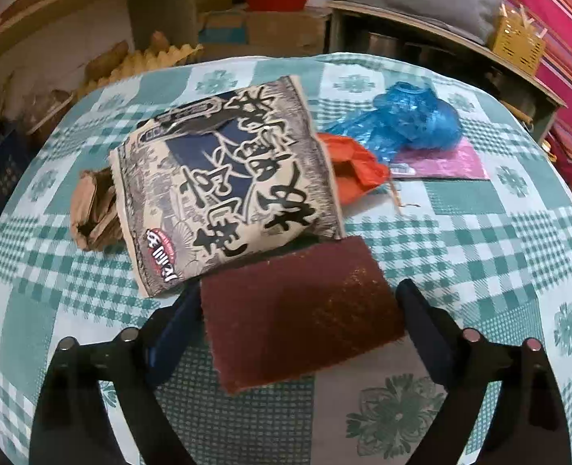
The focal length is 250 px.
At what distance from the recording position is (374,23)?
1.718 feet

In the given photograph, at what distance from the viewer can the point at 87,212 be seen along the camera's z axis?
10.3cm

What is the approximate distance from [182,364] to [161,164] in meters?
0.096

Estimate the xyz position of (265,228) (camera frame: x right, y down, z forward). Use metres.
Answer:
(-0.009, -0.002, 0.106)

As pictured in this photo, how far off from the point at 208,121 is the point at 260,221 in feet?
0.195

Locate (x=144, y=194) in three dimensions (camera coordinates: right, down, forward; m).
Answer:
(-0.069, -0.017, 0.108)

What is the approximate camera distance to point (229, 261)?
4.30 inches

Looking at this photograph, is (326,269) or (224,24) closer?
(326,269)

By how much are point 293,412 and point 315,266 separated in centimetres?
6.7

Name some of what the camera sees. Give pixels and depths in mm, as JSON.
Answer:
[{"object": "large printed snack bag", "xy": [226, 175], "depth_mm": 109}, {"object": "green-and-white checked tablecloth", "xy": [483, 249], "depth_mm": 129}]

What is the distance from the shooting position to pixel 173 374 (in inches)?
3.79

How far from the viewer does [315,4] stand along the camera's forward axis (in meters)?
0.537

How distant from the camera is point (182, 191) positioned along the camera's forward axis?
0.108 meters

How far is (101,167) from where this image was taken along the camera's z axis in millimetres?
174

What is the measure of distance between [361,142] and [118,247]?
0.160m

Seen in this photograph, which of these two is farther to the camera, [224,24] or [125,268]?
[224,24]

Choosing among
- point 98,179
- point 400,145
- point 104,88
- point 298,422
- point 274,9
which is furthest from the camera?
point 274,9

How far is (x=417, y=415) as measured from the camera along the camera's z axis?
82 millimetres
